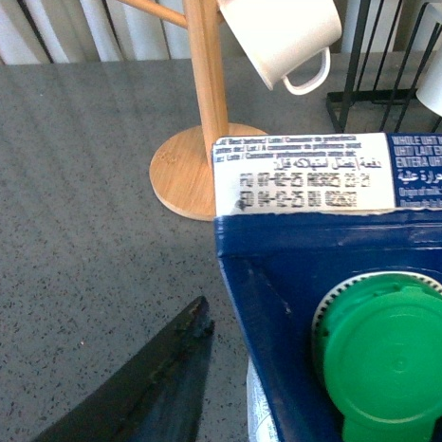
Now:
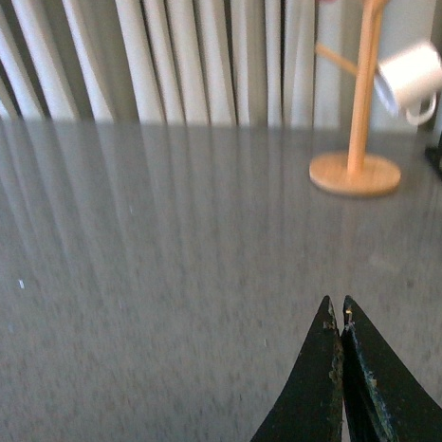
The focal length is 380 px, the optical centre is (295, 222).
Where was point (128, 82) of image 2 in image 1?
out of view
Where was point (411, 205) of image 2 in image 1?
hidden
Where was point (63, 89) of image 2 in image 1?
out of view
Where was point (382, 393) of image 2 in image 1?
on the gripper
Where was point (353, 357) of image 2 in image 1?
on the gripper
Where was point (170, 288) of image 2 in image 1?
out of view
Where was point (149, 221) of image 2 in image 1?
out of view
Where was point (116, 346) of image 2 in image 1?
out of view
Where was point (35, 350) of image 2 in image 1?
out of view
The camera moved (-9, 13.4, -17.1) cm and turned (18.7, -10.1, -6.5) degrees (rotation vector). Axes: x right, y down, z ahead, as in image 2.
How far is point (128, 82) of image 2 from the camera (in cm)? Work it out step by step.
Same point in image 1: out of view, so can't triangulate
Depth by eye ≈ 71.0 cm
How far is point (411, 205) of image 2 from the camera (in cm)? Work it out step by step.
Same point in image 1: hidden, so can't triangulate
Depth by eye ≈ 47.3 cm
